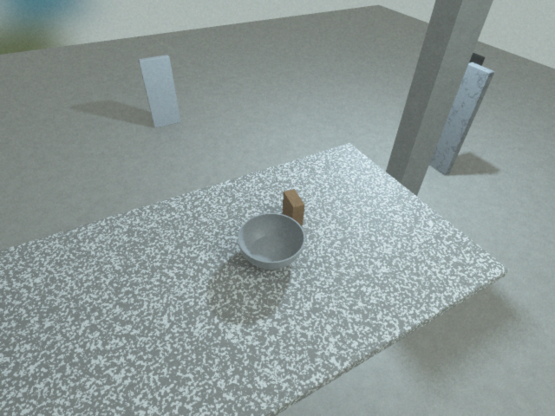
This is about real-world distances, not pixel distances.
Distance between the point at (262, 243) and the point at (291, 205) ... 12.0 centimetres
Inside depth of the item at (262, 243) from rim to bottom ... 5.3 centimetres
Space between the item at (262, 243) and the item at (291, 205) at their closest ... 2.2 centimetres
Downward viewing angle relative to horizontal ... 43 deg
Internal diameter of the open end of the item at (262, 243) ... 15.2 centimetres
